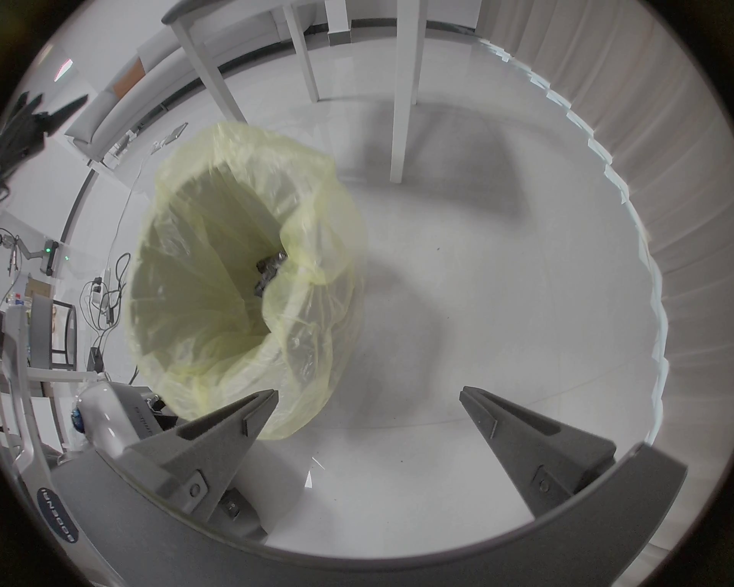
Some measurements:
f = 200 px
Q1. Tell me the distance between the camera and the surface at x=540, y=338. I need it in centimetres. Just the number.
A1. 31.3

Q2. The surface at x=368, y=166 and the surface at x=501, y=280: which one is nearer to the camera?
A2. surface at x=501, y=280

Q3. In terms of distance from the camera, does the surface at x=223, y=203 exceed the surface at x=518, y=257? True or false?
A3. false

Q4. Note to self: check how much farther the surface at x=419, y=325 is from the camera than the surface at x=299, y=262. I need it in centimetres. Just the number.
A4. 22.6

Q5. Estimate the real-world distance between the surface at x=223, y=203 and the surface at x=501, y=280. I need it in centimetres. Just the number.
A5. 46.6

